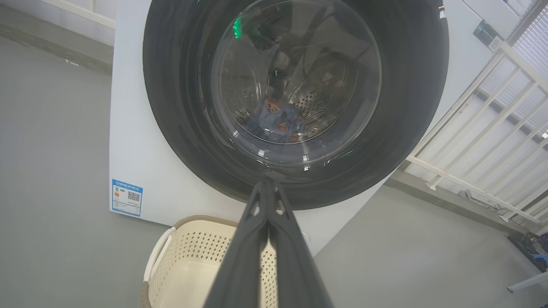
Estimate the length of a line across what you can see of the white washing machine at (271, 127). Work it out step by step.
Physical size ≈ 57.2 cm
Edges: (110, 127), (430, 127)
Size in pixels = 430 − 110 = 320 px
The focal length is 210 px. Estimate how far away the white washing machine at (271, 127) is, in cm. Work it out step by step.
Depth = focal length × physical size ÷ size in pixels = 210 × 57.2 ÷ 320 = 37.5 cm
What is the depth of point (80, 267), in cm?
39.0
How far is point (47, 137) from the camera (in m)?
0.60
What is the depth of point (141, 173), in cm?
43.8
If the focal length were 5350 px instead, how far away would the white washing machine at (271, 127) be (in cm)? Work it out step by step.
Depth = focal length × physical size ÷ size in pixels = 5350 × 57.2 ÷ 320 = 956.3 cm
